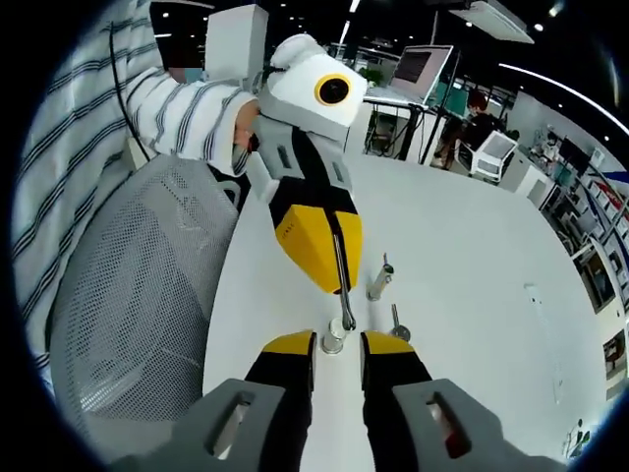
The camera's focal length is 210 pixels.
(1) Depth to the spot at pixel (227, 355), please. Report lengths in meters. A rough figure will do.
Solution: About 0.19 meters from the camera.
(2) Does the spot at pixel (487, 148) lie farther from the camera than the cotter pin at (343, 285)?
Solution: yes
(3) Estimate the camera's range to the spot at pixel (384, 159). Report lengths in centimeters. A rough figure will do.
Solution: 55 centimeters or so.
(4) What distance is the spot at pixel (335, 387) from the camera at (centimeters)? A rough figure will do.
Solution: Its depth is about 18 centimeters.
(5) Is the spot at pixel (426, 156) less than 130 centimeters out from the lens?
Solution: no
